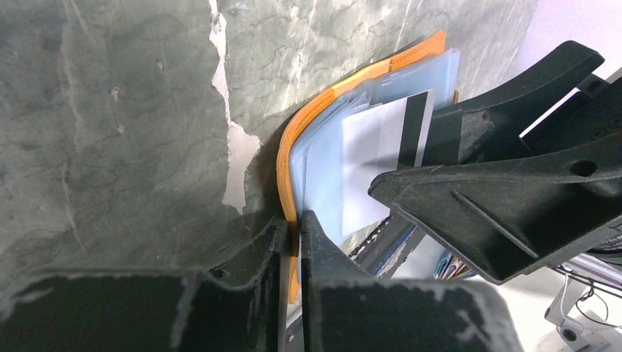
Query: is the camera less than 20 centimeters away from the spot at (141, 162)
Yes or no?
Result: yes
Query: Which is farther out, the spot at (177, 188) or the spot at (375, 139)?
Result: the spot at (375, 139)
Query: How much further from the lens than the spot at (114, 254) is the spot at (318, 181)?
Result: roughly 5.7 centimeters
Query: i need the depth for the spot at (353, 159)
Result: roughly 16.3 centimeters
